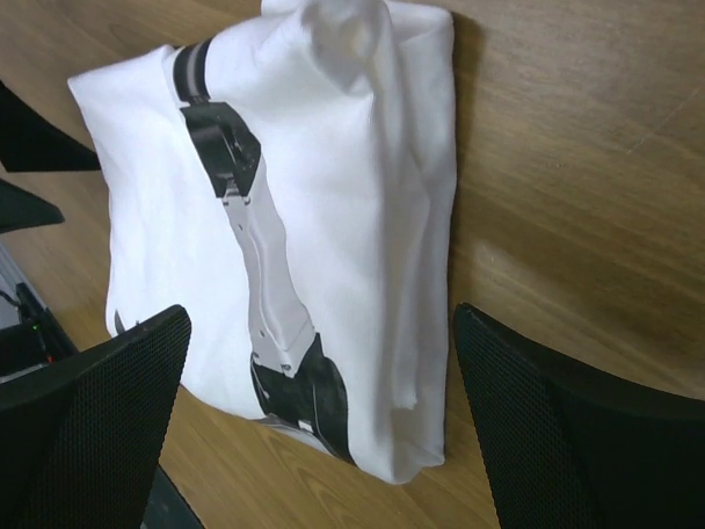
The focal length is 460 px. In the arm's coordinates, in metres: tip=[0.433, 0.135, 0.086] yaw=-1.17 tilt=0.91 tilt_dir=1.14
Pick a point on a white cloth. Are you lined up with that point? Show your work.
White cloth: at (338, 77)
Where the gripper would land if lowered straight down: (371, 290)
Gap right in the image ≈ -0.009 m
Gap up in the image ≈ 0.074 m
Image right, in the arm's axes = (cos(yaw), sin(yaw)) = (cos(-1.17), sin(-1.17)) = (0.390, -0.921)
Image up, in the arm's axes = (-sin(yaw), cos(yaw)) = (0.921, 0.390)
Move = gap right × image right + gap up × image up = -0.009 × (0.390, -0.921) + 0.074 × (0.921, 0.390) = (0.065, 0.037) m
Goal = tip + move = (0.433, 0.135) + (0.065, 0.037) = (0.498, 0.172) m
Length of the move = √(0.065² + 0.037²) = 0.075 m
Lined up (within 0.02 m)? 0.075 ≥ 0.02, so no
